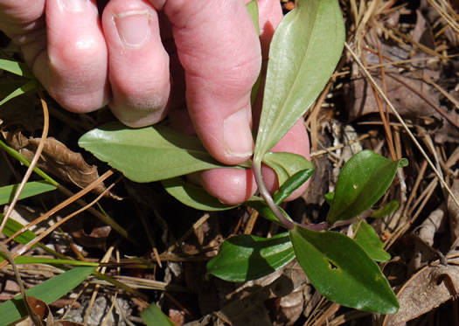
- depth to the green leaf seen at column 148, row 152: 188 mm.
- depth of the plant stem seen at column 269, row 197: 185 mm.
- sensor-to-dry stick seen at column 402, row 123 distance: 223 mm.
